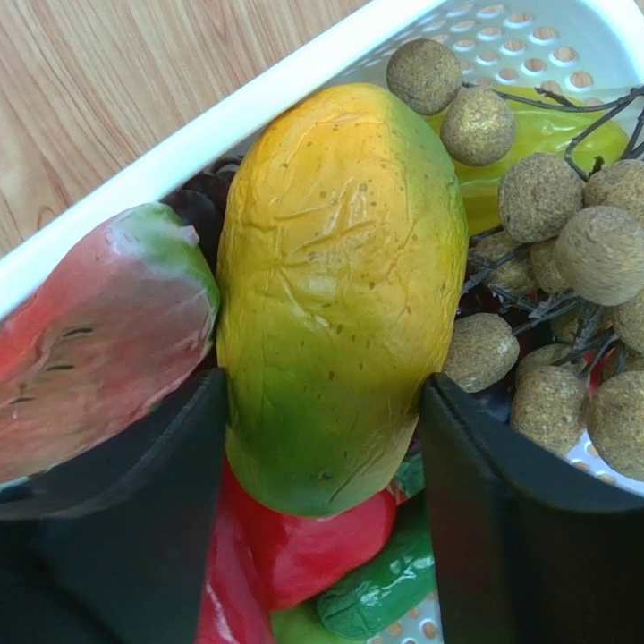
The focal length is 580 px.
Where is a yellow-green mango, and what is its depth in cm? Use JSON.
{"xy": [338, 281], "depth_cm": 11.6}
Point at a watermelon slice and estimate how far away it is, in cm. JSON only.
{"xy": [49, 349], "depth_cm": 11.9}
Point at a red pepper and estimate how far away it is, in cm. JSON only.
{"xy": [318, 550], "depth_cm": 19.4}
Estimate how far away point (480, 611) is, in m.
0.087
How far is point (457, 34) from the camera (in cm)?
17.7
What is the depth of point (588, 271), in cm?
12.3
